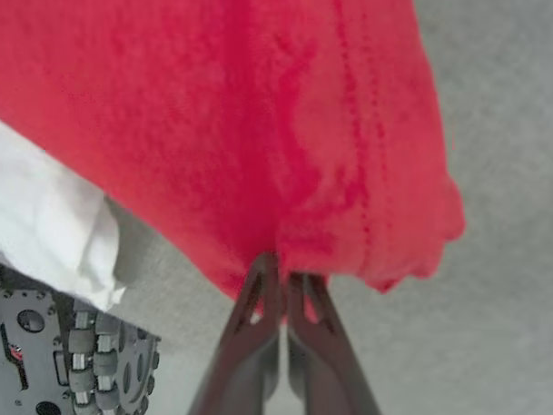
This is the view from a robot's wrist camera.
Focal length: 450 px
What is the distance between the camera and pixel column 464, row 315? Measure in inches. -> 7.0 inches
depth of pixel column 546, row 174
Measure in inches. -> 6.1 inches
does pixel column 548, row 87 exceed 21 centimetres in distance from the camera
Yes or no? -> no
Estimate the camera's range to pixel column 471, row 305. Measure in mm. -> 177 millimetres
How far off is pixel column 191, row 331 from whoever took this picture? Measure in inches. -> 7.0 inches
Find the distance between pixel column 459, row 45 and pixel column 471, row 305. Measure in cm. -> 9.9 centimetres
